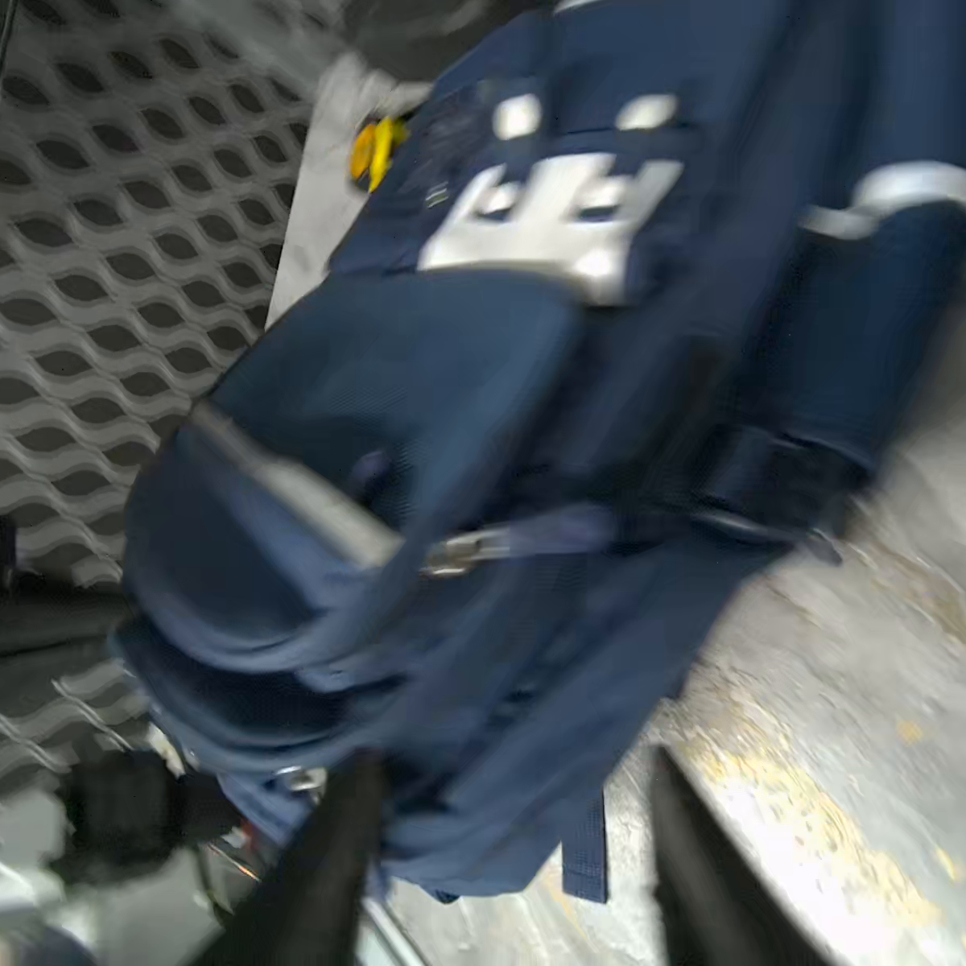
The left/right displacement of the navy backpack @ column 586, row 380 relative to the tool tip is 2.0cm right.
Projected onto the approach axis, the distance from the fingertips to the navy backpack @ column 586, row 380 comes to 9.7cm.
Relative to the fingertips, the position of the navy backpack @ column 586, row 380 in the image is higher.
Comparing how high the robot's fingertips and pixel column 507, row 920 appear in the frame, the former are higher.
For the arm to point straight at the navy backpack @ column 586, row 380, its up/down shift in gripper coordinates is 3.9cm up.
